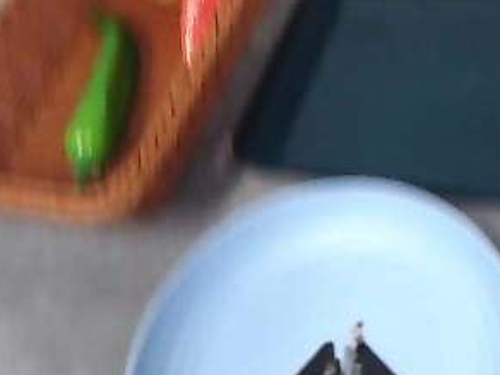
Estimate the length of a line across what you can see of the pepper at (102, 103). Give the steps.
Real span ≈ 3.1 cm
Edge pixels: (80, 96), (129, 112)
Span in the image = √((129 − 80)² + (112 − 96)²) = 52 px
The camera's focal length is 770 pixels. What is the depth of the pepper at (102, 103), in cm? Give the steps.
Depth = focal length × real span ÷ span in the image = 770 × 3.1 ÷ 52 = 45.9 cm
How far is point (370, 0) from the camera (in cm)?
50.1
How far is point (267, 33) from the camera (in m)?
0.522
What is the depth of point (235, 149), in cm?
47.4
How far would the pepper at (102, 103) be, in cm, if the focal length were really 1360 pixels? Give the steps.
Depth = focal length × real span ÷ span in the image = 1360 × 3.1 ÷ 52 = 81.1 cm
